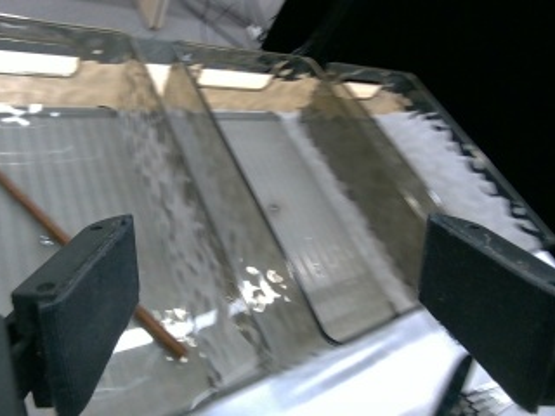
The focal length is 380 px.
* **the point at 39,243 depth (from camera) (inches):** 9
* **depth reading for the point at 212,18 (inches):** 73
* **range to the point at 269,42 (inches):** 64
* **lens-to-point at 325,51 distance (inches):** 55
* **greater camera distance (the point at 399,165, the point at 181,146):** point at 399,165
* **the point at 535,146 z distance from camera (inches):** 36
